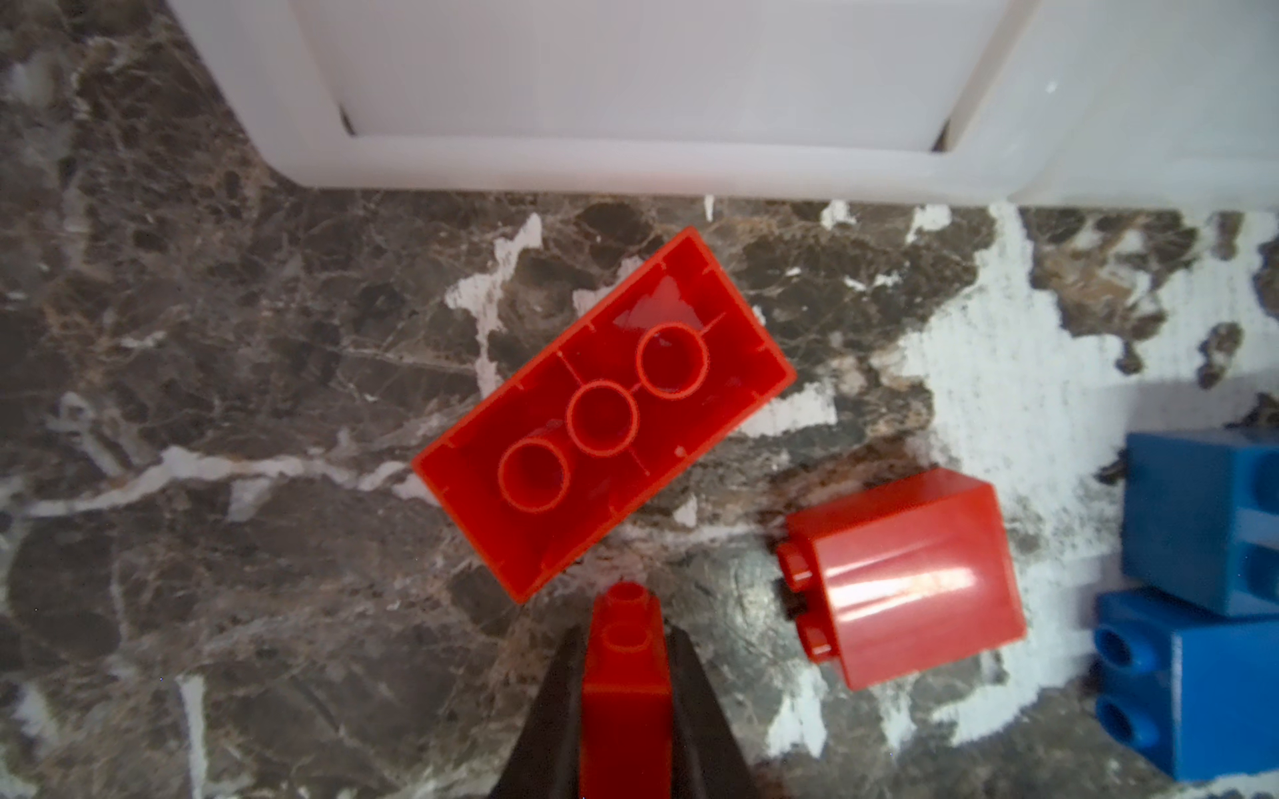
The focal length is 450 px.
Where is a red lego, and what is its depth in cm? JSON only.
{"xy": [628, 717], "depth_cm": 7.4}
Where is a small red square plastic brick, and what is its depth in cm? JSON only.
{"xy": [894, 558], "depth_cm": 9.1}
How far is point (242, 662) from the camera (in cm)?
10.8
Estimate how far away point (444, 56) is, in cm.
6.1
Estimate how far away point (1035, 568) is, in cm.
10.7
